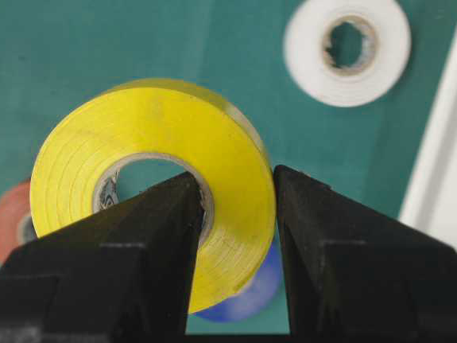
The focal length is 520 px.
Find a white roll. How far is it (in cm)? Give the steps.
Location: (361, 5)
Endpoints: (305, 1), (391, 86)
Size in the image = sqrt((391 - 305)^2 + (86 - 1)^2) = 121 px
Real size ≈ 7.7 cm
Depth = focal length * real size / size in the image = 520 * 7.7 / 121 = 33.1 cm
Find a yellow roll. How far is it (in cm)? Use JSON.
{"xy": [177, 121], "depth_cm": 13.6}
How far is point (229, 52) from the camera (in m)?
0.331
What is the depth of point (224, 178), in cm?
14.0
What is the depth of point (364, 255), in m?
0.084
